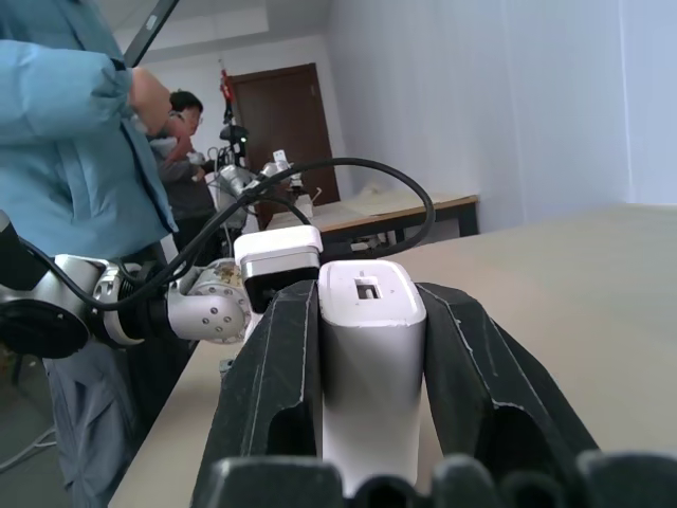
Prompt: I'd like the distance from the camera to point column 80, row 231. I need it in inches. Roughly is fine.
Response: 31 inches

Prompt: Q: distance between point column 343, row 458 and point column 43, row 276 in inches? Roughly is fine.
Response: 12 inches

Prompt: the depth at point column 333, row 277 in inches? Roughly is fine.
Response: 4 inches

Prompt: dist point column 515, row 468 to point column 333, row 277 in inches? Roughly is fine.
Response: 2 inches

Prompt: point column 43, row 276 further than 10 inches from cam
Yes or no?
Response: yes

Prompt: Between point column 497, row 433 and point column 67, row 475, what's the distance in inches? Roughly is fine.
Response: 42 inches

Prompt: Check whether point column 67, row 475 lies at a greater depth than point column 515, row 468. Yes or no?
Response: yes

